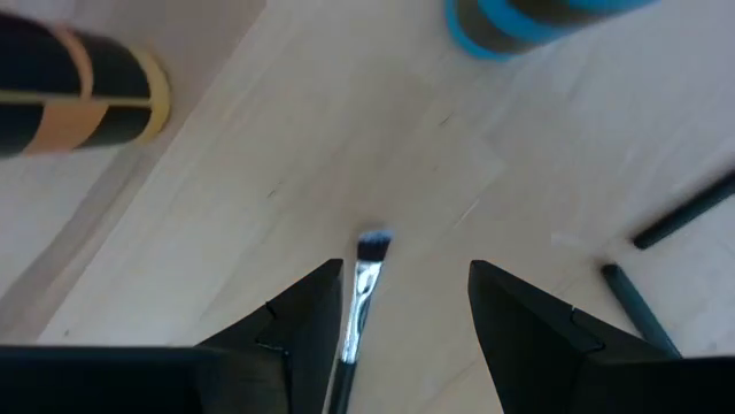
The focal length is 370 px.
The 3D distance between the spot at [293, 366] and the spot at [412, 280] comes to 3.3 inches.
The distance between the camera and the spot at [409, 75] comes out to 4.8 inches.
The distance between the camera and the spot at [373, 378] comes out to 5.9 inches.
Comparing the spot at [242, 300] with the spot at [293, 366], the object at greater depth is the spot at [242, 300].
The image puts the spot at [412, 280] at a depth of 5.5 inches.
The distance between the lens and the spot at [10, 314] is 5.9 inches.
